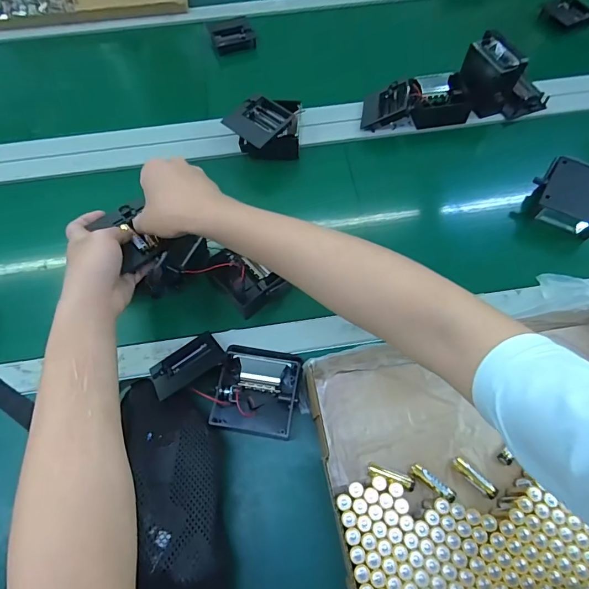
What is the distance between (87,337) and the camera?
14.48 inches

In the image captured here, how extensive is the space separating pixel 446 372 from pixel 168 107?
119.2 centimetres

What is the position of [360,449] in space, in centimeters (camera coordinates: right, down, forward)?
(7.3, 17.1, 44.3)

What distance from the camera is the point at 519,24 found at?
0.81 m

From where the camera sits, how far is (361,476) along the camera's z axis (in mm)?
430

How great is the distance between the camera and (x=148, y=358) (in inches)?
19.22

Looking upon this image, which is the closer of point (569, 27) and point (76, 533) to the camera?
point (76, 533)

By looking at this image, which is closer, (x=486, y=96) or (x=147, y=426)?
(x=147, y=426)

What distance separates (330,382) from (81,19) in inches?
36.26

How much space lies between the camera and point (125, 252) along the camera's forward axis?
1.544ft

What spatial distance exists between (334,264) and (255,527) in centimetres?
28.5

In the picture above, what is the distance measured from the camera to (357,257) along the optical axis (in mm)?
337

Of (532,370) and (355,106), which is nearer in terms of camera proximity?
(532,370)

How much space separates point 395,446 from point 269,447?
0.460 ft

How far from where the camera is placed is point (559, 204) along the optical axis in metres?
0.55

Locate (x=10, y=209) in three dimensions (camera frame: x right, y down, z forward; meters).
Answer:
(-0.613, -0.184, 0.866)

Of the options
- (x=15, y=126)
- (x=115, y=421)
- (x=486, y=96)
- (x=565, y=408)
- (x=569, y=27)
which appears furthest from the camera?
(x=15, y=126)

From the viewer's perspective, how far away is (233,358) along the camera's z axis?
1.481 ft

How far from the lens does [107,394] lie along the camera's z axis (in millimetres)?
357

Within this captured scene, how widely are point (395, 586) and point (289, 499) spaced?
127mm

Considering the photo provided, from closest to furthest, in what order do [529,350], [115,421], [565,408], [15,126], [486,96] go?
[565,408] → [529,350] → [115,421] → [486,96] → [15,126]

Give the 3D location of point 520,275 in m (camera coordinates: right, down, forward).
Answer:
(0.388, -0.032, 0.687)

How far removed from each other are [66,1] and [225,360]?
3.011 feet
